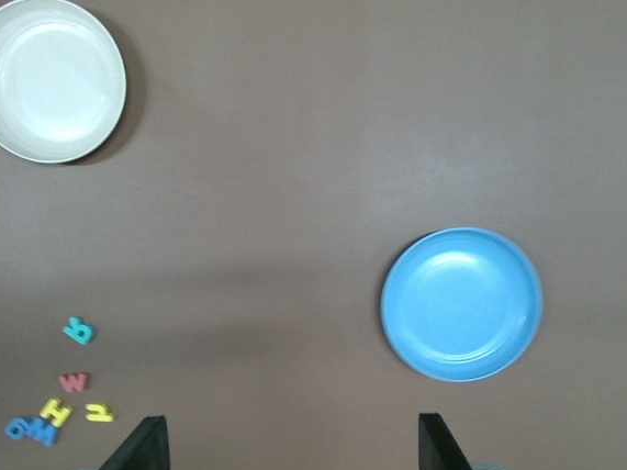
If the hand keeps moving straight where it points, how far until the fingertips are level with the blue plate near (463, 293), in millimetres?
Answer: 384 millimetres
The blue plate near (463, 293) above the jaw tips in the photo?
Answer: Yes
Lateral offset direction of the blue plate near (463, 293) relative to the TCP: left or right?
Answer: Right
